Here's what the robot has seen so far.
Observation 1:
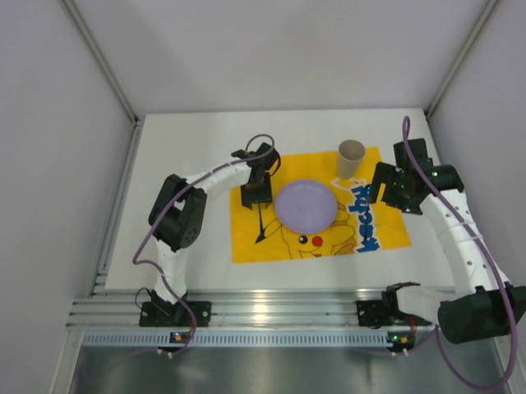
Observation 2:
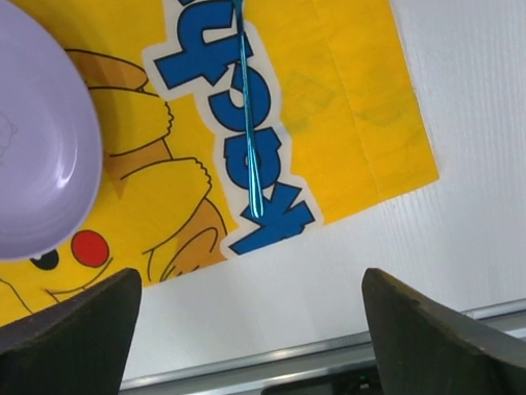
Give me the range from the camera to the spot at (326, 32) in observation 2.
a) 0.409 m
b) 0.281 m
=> b
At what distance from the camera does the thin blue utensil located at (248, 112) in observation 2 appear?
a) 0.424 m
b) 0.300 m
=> b
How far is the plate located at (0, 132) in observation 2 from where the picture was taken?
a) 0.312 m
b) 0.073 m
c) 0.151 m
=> a
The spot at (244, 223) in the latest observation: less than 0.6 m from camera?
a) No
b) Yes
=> b
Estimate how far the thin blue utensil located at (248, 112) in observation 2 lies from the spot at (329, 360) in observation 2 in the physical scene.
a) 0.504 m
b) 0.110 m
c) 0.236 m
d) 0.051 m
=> c
